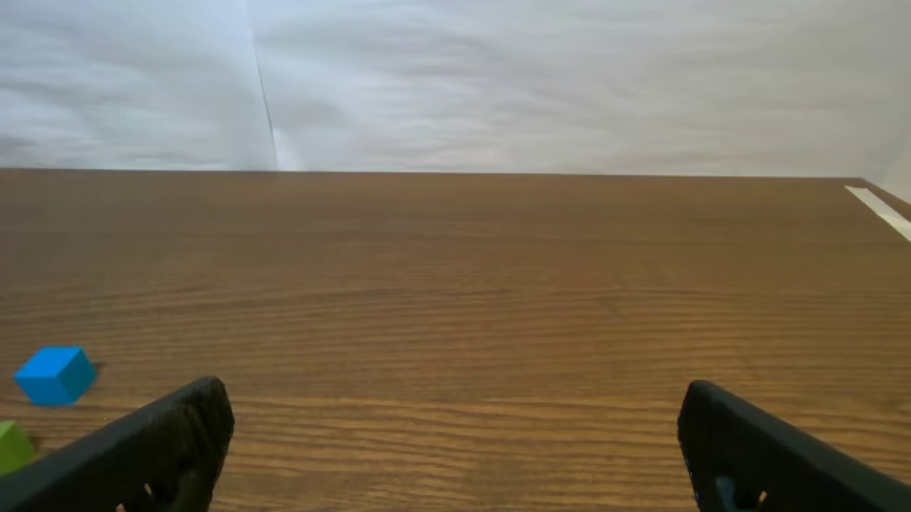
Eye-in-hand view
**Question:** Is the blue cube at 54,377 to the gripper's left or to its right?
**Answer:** The answer is left.

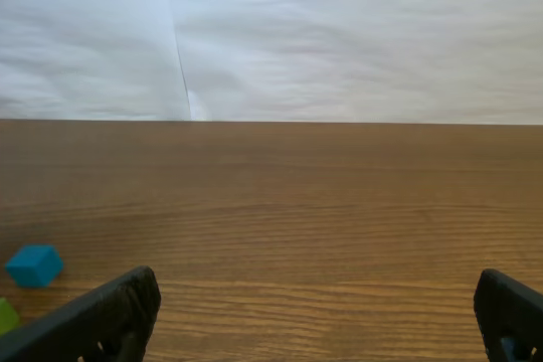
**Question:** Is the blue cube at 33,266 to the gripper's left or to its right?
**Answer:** The answer is left.

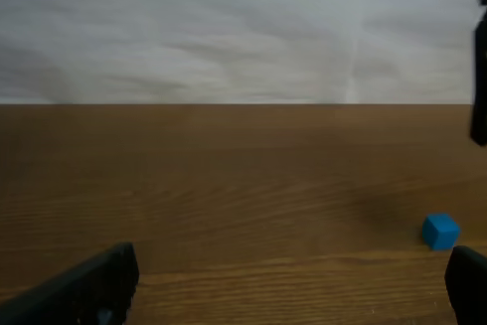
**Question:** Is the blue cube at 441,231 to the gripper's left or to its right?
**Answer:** The answer is right.

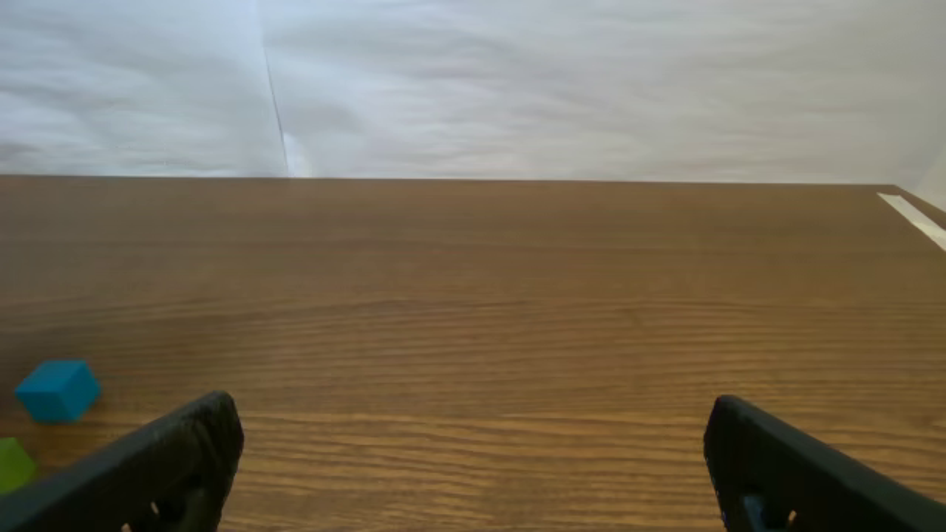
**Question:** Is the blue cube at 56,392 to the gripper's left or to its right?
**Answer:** The answer is left.

